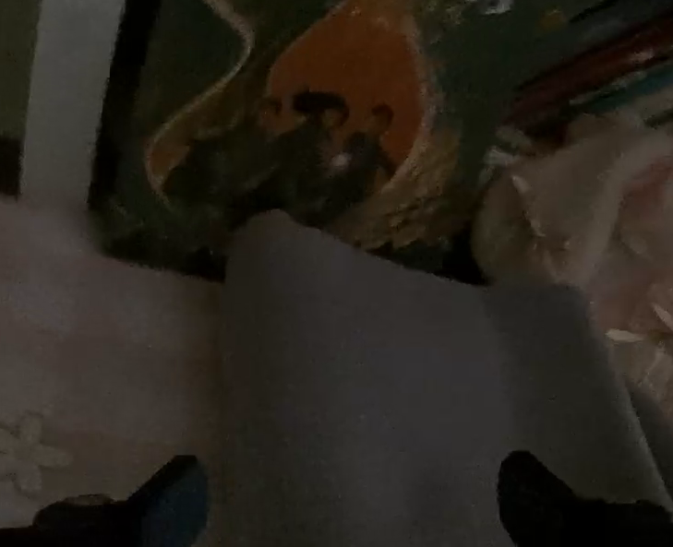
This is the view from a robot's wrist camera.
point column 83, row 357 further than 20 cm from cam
yep
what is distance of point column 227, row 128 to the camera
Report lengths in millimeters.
300 mm
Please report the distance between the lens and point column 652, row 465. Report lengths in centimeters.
22.5 cm
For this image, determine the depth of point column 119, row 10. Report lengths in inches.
11.0 in
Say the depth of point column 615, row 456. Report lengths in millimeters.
230 mm
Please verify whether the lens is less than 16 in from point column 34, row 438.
yep
